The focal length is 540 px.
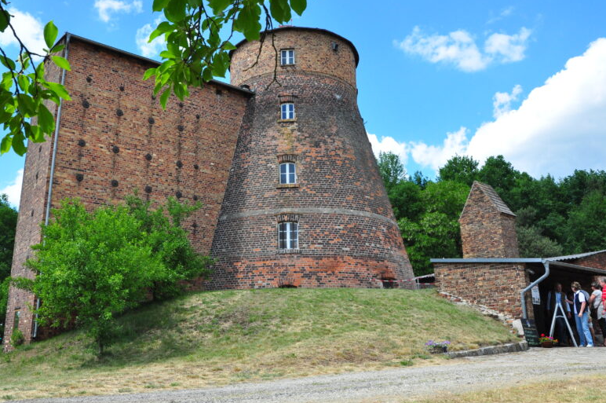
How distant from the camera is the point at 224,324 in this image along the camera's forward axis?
13.9 meters

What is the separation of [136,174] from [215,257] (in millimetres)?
4198

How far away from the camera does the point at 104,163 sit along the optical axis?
18.4 metres

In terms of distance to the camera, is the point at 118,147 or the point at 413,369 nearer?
the point at 413,369

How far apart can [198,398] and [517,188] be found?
45.8 m

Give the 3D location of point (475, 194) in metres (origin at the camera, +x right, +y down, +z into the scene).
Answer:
(7.65, -0.33, 24.28)

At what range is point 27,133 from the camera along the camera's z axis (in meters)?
3.35

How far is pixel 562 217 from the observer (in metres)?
45.1

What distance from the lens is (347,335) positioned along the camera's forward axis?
40.8 ft

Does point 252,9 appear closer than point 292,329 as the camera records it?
Yes

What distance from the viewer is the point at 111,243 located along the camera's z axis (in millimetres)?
13500

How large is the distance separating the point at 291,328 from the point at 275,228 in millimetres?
7020

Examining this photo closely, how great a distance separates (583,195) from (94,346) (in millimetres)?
45635

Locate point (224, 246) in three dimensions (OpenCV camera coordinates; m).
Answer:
(-2.93, 1.66, 20.24)

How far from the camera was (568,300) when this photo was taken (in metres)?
15.9

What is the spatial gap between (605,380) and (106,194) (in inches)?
620

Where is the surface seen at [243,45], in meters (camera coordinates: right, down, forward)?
(-2.64, -6.94, 23.61)

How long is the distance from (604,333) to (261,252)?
35.4 ft

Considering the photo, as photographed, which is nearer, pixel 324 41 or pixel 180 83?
pixel 180 83

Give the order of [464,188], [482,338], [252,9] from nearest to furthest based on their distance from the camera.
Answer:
[252,9]
[482,338]
[464,188]

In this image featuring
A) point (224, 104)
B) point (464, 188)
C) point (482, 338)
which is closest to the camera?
point (482, 338)

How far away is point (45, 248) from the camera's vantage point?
1384cm

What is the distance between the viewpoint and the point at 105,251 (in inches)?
506
